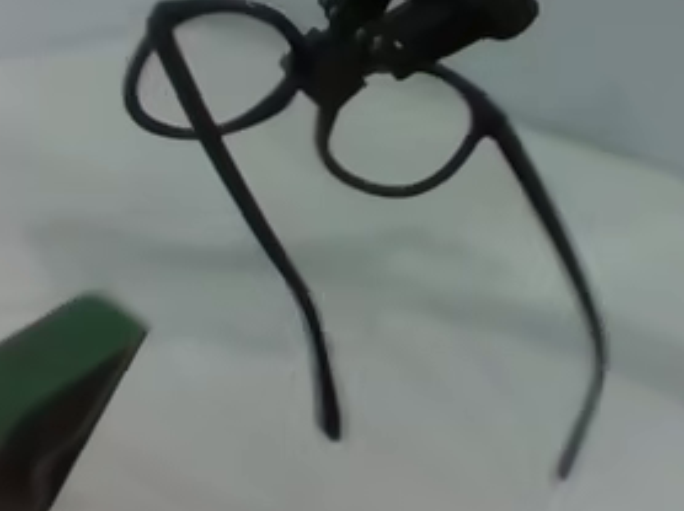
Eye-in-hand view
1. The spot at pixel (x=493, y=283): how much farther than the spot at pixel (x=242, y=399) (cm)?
Approximately 15.0 cm.
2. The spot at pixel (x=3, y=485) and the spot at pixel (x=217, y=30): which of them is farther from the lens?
The spot at pixel (x=217, y=30).
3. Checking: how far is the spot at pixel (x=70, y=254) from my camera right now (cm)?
Approximately 56.0 cm.
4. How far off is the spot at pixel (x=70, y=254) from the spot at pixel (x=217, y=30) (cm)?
Approximately 40.6 cm.
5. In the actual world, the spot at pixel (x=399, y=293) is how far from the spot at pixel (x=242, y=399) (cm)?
Approximately 13.3 cm.
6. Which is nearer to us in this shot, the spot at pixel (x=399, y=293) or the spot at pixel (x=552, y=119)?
The spot at pixel (x=399, y=293).
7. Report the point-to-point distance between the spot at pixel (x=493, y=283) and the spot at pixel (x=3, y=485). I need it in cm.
Approximately 34.5 cm.
